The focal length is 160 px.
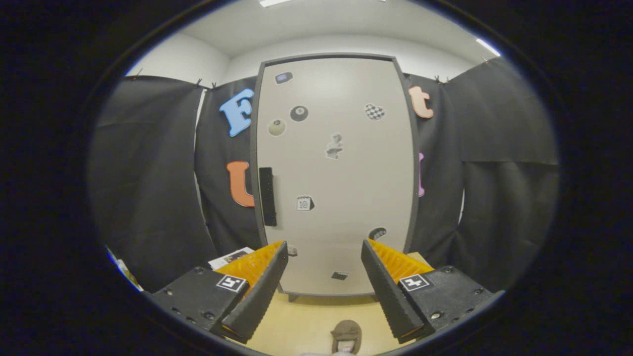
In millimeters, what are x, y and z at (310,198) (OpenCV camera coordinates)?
(-23, 34, 358)

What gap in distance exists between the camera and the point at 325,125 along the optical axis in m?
0.333

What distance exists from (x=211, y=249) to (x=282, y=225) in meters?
1.089

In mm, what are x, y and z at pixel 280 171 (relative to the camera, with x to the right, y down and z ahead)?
(-91, -34, 356)

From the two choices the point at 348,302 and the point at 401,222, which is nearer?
the point at 401,222

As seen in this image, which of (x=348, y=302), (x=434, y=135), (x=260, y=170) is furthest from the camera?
(x=434, y=135)

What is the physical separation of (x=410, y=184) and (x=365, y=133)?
0.167 metres

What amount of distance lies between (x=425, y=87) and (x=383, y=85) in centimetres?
93.7

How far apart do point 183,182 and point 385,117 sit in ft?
3.980

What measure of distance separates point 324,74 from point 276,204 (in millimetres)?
389

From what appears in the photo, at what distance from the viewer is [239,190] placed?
948 millimetres

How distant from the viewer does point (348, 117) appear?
1.067 feet

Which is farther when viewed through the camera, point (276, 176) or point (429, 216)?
point (429, 216)

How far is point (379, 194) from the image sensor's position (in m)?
0.344

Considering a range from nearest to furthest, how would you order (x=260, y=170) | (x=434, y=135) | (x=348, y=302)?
(x=260, y=170) → (x=348, y=302) → (x=434, y=135)

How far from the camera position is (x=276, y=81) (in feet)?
1.085

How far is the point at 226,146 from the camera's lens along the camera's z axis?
95.8cm

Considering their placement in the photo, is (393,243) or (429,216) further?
(429,216)

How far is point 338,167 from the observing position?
0.343m

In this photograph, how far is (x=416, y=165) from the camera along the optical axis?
32.6cm

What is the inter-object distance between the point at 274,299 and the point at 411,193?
0.646 m

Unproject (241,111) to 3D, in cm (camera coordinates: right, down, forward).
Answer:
(-55.8, -59.2, 93.1)

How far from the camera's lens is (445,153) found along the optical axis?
0.843 metres
